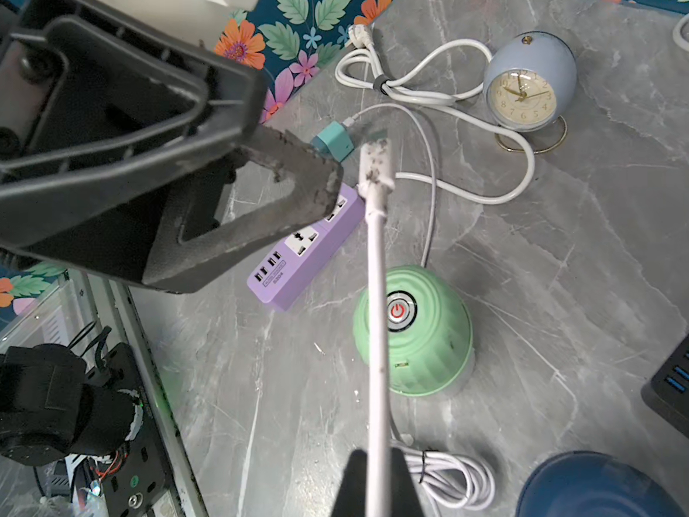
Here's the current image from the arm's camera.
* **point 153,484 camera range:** 42.9cm
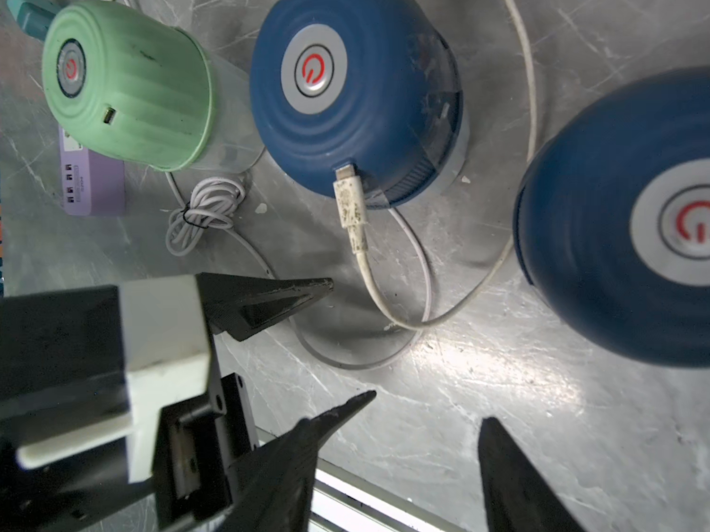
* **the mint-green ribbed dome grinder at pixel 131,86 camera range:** 18.6cm
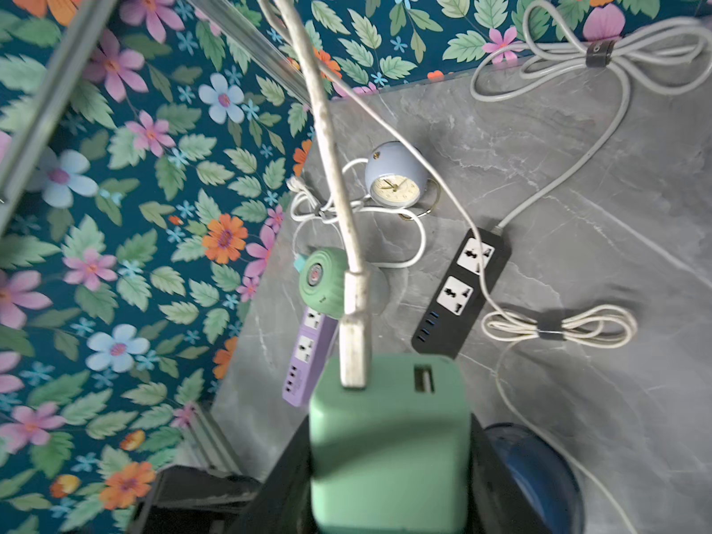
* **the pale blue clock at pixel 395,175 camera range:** 38.3cm
